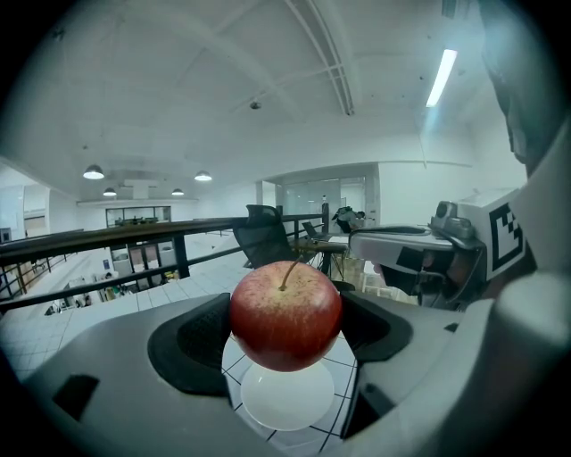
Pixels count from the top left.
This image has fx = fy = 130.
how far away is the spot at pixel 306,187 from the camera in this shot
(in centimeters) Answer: Depth: 483.2 centimeters.
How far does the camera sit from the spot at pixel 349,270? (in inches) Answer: It's roughly 91.1 inches from the lens.
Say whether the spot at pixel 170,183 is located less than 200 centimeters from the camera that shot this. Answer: No.
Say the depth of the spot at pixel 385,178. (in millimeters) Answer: It's roughly 2299 millimeters from the lens.
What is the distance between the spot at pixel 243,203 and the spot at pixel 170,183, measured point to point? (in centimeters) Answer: My estimate is 346.4 centimeters.
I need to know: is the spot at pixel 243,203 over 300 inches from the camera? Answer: No.
